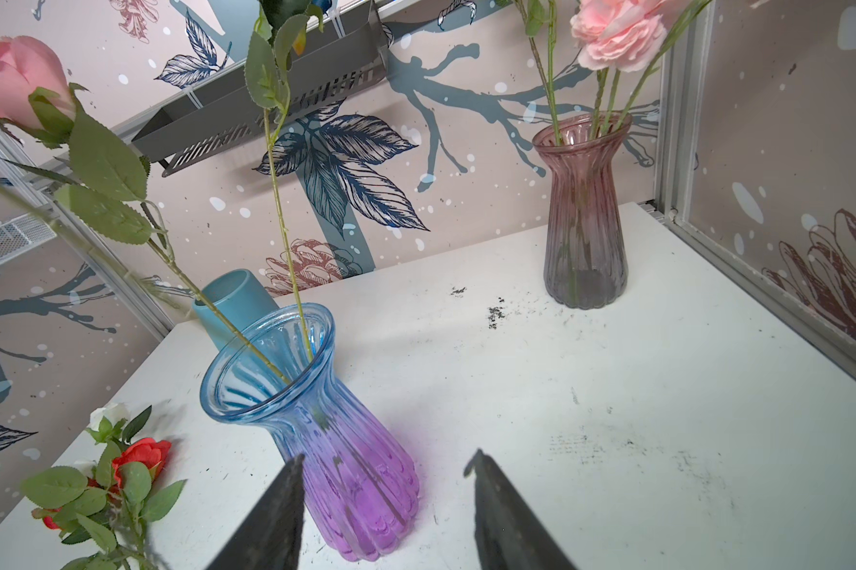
How far is the fingertip position from the vase located at (x=586, y=260)? I need it in cm. Format: JSON
Answer:
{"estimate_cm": 41.7}
How far would the fingers have to move in a straight line to touch the pink rose located at (x=19, y=65)? I need it in cm. Format: JSON
Answer:
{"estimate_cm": 33.4}
